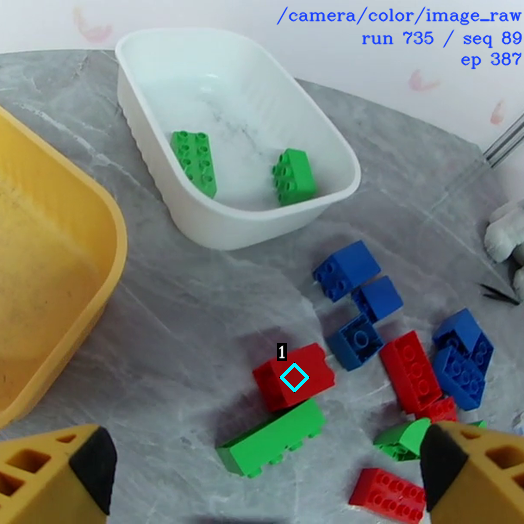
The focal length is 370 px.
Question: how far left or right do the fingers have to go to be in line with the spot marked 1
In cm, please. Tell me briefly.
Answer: 1.3 centimeters to the right, approximately.

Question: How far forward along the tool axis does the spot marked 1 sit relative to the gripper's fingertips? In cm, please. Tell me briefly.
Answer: About 10.6 centimeters.

